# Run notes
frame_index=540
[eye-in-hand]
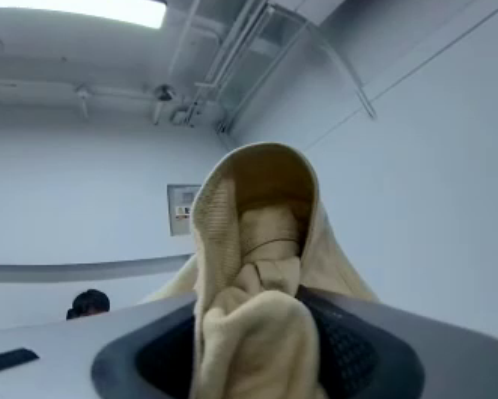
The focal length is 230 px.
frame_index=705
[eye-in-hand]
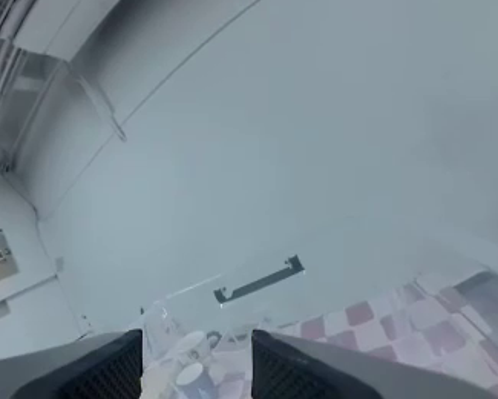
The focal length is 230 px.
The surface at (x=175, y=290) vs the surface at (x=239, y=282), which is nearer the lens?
the surface at (x=239, y=282)

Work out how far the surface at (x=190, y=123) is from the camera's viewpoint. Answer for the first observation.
2.7 metres

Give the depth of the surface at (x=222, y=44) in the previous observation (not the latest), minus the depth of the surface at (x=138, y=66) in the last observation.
0.3 metres

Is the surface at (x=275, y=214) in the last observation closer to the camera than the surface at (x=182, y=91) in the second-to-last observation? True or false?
true

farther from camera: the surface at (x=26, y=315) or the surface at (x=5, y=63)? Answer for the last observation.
the surface at (x=26, y=315)

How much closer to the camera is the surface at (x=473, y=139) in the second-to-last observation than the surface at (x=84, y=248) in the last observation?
1.0 metres

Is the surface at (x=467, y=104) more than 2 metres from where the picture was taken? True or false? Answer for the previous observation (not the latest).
false

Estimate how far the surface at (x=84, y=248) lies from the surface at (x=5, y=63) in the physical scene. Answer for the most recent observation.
1.9 metres

